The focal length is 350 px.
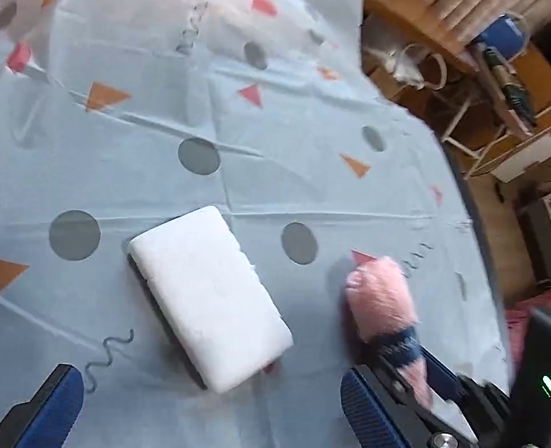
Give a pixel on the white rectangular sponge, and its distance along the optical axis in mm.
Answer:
(209,294), 185 mm

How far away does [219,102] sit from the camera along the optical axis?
0.879 ft

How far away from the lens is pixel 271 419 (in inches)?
7.51

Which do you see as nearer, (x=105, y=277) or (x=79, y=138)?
(x=105, y=277)

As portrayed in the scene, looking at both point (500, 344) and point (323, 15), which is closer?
point (500, 344)

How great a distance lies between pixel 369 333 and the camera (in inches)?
9.11

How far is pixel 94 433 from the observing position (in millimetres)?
139

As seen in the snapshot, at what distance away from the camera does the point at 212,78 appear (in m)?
0.27

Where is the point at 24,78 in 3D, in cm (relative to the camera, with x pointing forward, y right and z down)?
(16.8, -15.2, -10.0)

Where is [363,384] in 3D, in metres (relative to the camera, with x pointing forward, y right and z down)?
(0.097, 0.029, 0.047)

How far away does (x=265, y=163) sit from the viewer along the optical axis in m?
0.27

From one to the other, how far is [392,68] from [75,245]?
82.1 cm

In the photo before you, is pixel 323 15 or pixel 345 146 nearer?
pixel 345 146

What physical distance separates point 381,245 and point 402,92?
30.25 inches

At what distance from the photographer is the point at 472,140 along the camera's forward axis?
161.3 cm

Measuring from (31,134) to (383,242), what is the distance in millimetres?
286

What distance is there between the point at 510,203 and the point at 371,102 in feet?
7.26

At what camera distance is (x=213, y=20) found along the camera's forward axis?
0.28 meters
